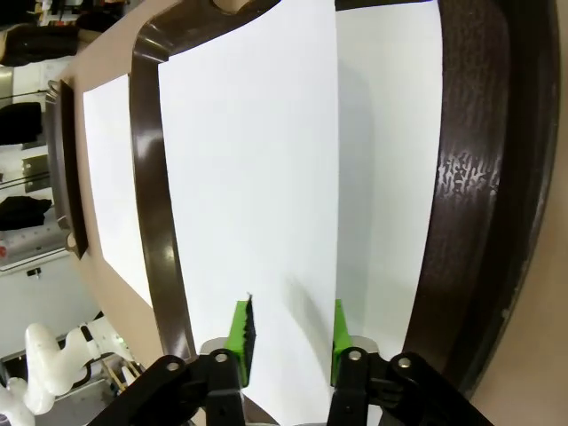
<question>What is the Euclidean distance between point (297, 300) and the top sheet at (257, 177)?</question>
<answer>roughly 7.1 centimeters</answer>
<question>If you stretched a string from point (151, 107) straight to point (466, 175), how long would it be?</question>
<answer>It's about 24.2 centimeters.</answer>
<question>Which would the camera see as farther away: point (151, 107) or point (297, 300)?</question>
<answer>Point (151, 107) is the more distant one.</answer>
<question>Report the depth value at the top sheet at (257, 177).</question>
<answer>Looks like 17.3 centimeters.</answer>
<question>Would you say point (360, 277) is behind point (254, 408), depth-wise, from the camera's view? Yes or no?</question>
<answer>No</answer>
